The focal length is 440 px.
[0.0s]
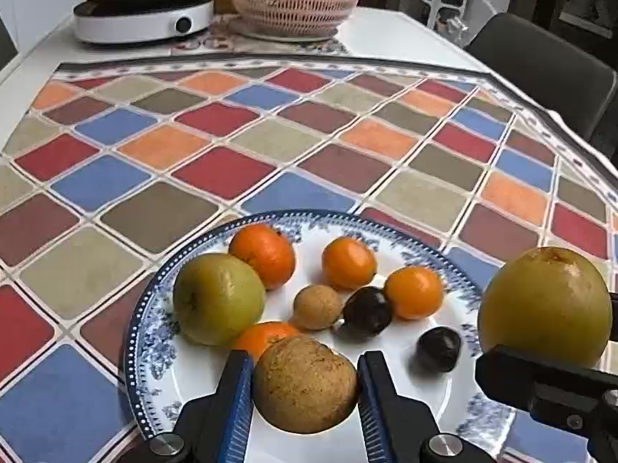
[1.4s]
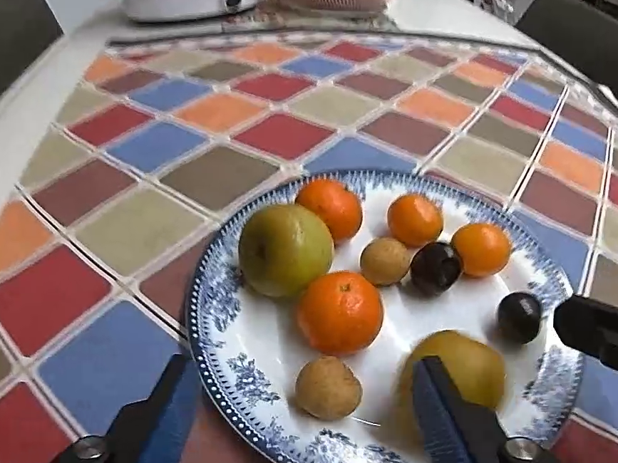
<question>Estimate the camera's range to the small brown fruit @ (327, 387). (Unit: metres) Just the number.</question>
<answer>0.174</answer>
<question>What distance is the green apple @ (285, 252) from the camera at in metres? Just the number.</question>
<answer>0.207</answer>
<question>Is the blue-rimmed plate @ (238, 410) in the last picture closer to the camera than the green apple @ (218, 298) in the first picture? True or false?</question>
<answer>true</answer>
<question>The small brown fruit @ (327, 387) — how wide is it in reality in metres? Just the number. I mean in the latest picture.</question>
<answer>0.029</answer>
